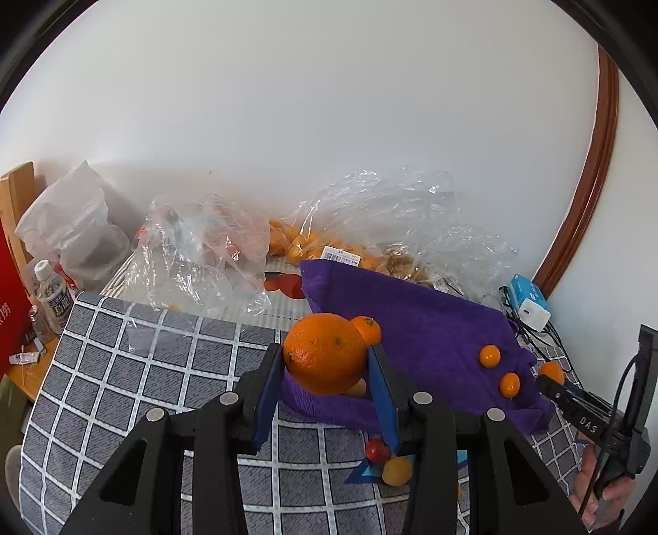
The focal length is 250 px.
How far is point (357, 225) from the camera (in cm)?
40.0
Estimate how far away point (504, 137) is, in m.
0.350
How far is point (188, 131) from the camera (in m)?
0.328
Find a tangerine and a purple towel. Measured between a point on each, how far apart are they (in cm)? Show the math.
Tangerine: at (323, 346), depth ≈ 10.6 cm
Purple towel: at (435, 335), depth ≈ 32.7 cm
Gap in the image plane ≈ 16.1 cm
Depth gap = 32.7 − 10.6 = 22.1 cm
Total distance = √(gap in the image plane² + depth gap²) = √(16.1² + 22.1²) = 27.3 cm
